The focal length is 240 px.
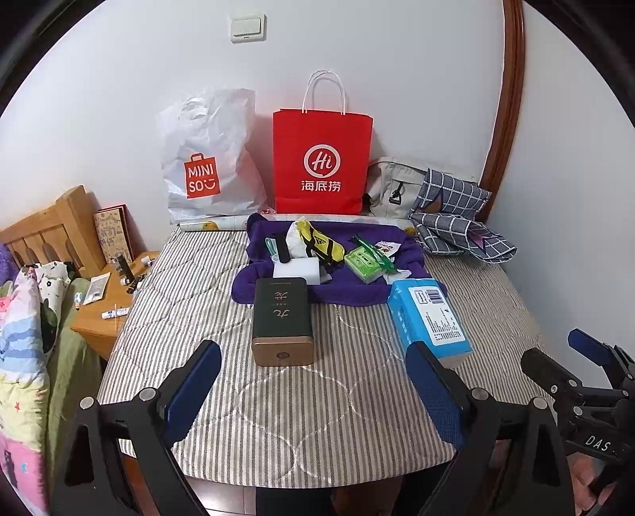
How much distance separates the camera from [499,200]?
64.5 centimetres

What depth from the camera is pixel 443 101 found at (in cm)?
50.6

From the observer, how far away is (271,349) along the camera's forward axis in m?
0.299

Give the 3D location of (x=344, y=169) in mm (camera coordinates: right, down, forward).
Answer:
(73, -255, 544)

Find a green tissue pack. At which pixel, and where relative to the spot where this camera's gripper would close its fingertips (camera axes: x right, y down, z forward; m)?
[363,270], offset (0.093, -0.044, 0.316)

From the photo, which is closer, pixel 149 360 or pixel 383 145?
pixel 149 360

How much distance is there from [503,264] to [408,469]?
739 mm

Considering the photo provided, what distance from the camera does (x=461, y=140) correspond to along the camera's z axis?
59.1cm

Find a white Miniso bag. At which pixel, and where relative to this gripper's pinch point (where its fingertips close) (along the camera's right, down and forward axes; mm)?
(206,163), offset (-234, -282, 329)

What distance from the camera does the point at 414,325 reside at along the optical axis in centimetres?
32.8

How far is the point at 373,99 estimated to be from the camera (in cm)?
52.0

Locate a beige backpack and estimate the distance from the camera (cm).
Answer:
[391,183], 59.0 cm

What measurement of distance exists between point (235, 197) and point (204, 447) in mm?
503

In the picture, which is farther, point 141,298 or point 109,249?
point 109,249

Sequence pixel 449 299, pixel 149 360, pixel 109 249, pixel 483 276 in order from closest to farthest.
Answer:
pixel 149 360
pixel 449 299
pixel 483 276
pixel 109 249

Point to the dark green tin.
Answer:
[283,322]

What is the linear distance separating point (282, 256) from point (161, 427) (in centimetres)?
40.4

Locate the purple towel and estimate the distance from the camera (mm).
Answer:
(341,292), 408 mm

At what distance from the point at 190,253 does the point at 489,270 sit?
2.494 feet

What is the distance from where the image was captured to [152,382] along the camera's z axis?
286 millimetres

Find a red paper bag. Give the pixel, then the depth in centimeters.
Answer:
(322,159), 52.5 centimeters

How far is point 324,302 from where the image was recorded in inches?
16.54

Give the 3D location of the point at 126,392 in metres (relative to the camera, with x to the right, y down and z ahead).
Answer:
(-0.289, 0.181, 0.261)
